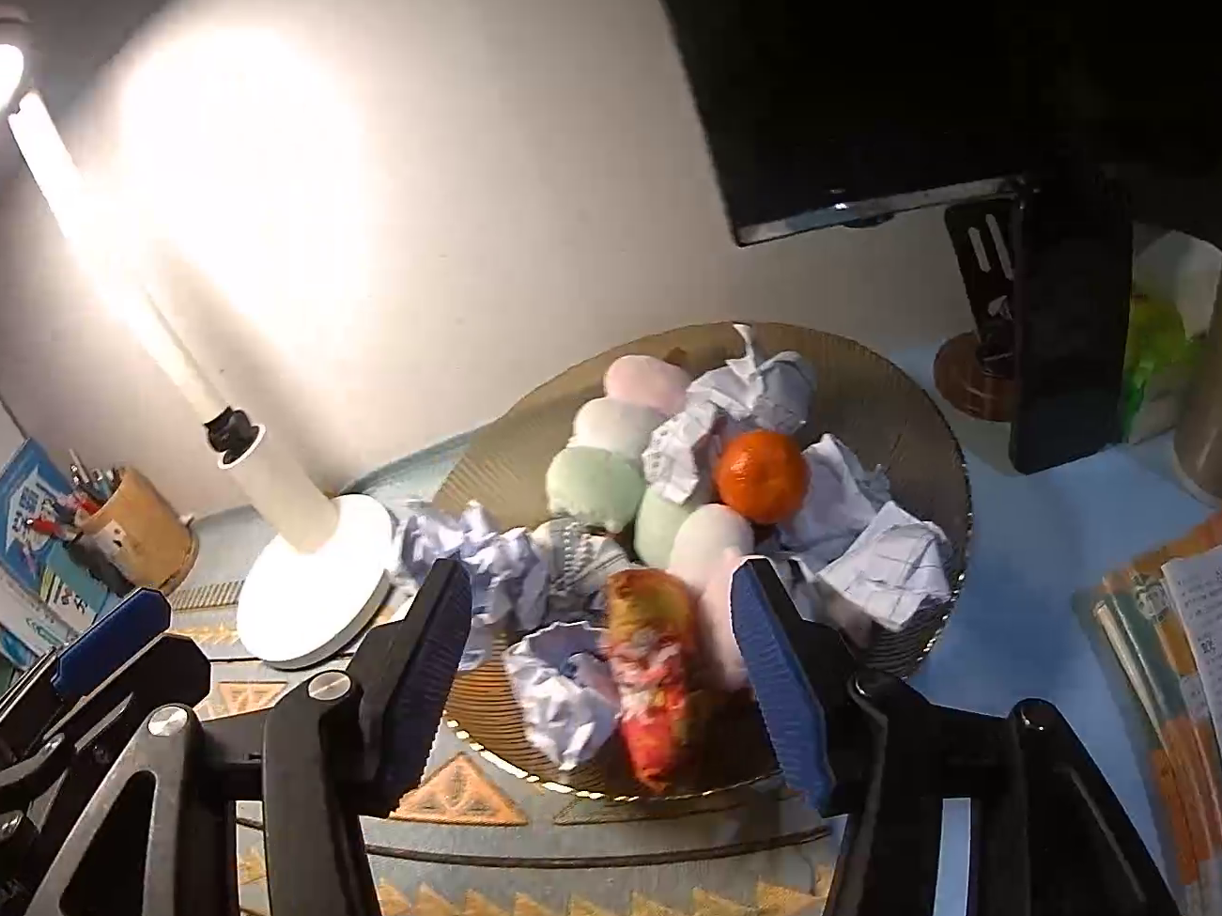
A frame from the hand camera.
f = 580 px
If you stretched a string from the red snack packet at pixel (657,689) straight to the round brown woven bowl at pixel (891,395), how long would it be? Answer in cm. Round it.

Looks like 18 centimeters.

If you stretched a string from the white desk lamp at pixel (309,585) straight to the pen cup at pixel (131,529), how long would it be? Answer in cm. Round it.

Looks like 25 centimeters.

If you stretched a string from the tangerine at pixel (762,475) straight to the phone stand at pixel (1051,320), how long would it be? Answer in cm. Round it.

Looks like 18 centimeters.

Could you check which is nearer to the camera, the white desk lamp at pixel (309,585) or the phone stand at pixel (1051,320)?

the phone stand

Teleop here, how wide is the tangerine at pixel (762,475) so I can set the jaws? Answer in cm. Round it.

4 centimeters

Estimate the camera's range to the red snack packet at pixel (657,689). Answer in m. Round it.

Close to 0.19 meters.

